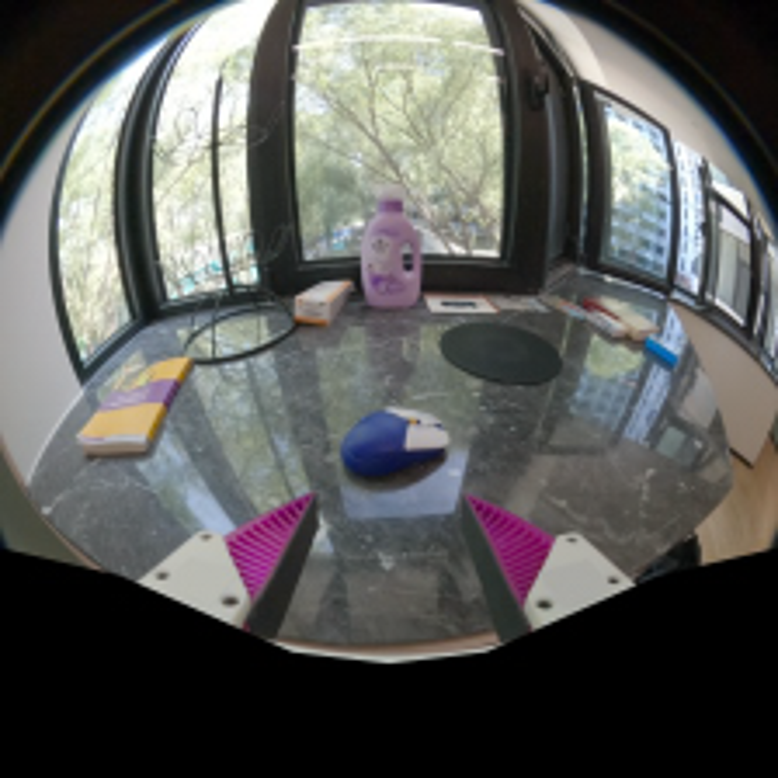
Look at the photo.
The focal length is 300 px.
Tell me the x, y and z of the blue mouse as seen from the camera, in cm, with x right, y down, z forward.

(-0.5, 5.0, 27.4)

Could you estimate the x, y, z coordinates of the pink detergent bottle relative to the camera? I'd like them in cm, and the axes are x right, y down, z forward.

(-1.2, -22.7, 61.1)

